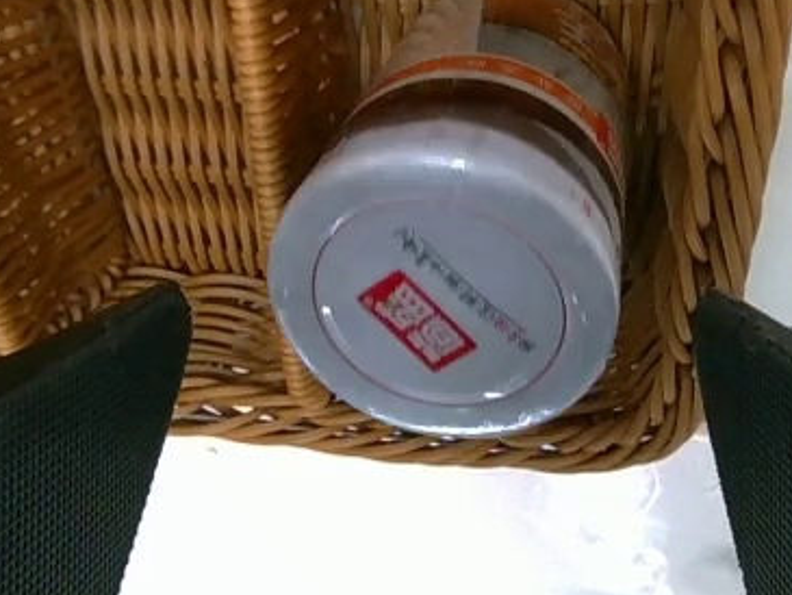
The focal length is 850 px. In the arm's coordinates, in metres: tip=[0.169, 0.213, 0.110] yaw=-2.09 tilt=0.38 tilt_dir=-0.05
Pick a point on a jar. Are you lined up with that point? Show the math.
Jar: pixel (443, 263)
Going straight down, the gripper lands at: (439, 307)
Gap right in the picture ≈ 0.002 m
Gap up in the picture ≈ 0.011 m
Picture right, in the arm's axes = (cos(yaw), sin(yaw)) = (cos(-2.09), sin(-2.09)) = (-0.496, -0.868)
Picture up, in the arm's axes = (-sin(yaw), cos(yaw)) = (0.868, -0.496)
Move = gap right × picture right + gap up × picture up = 0.002 × (-0.496, -0.868) + 0.011 × (0.868, -0.496) = (0.009, -0.007) m
Target = tip + move = (0.169, 0.213) + (0.009, -0.007) = (0.178, 0.206) m
Length of the move = √(0.009² + (-0.007)²) = 0.011 m
Lined up (within 0.02 m)? 0.011 < 0.02, so yes
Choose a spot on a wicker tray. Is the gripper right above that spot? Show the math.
Wicker tray: pixel (92, 9)
Going straight down, the gripper lands at: (439, 307)
Gap right in the picture ≈ -0.120 m
Gap up in the picture ≈ 0.017 m
Picture right, in the arm's axes = (cos(yaw), sin(yaw)) = (cos(-2.09), sin(-2.09)) = (-0.496, -0.868)
Picture up, in the arm's axes = (-sin(yaw), cos(yaw)) = (0.868, -0.496)
Move = gap right × picture right + gap up × picture up = -0.120 × (-0.496, -0.868) + 0.017 × (0.868, -0.496) = (0.074, 0.096) m
Target = tip + move = (0.169, 0.213) + (0.074, 0.096) = (0.243, 0.309) m
Length of the move = √(0.074² + 0.096²) = 0.121 m
Lined up (within 0.02 m)? 0.121 ≥ 0.02, so no
